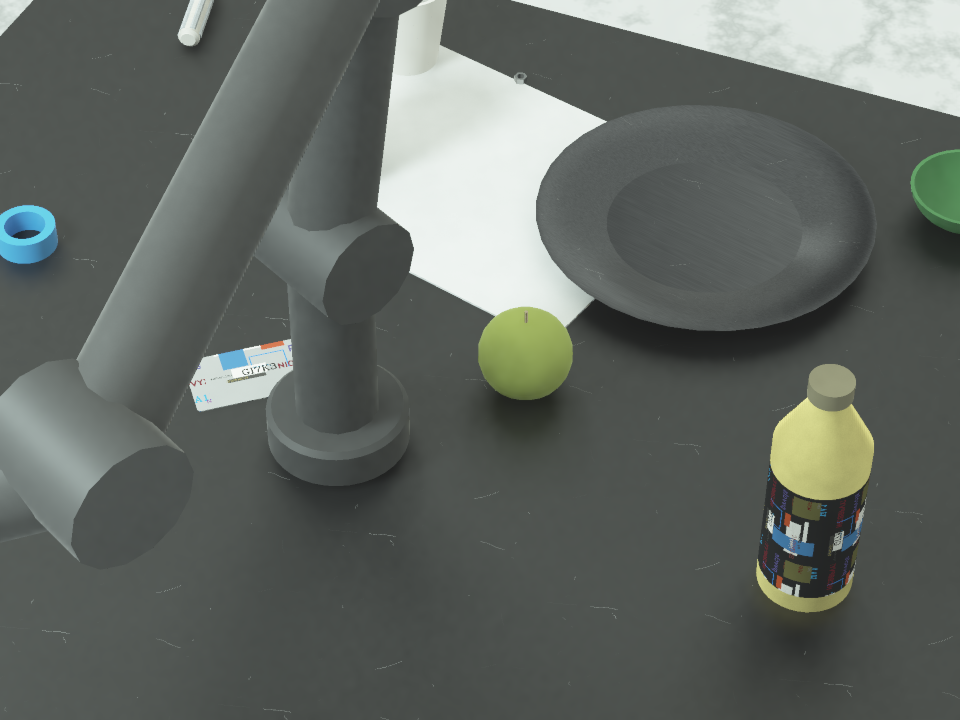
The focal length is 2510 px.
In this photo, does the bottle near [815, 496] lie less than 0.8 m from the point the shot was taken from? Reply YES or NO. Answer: NO
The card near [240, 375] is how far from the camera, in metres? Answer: 1.86 m
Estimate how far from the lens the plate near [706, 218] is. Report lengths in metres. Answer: 1.98 m
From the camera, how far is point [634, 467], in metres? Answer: 1.80 m
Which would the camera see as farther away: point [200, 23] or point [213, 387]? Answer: point [200, 23]
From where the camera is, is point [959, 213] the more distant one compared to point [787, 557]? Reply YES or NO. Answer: YES
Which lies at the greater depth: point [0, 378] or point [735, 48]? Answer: point [735, 48]
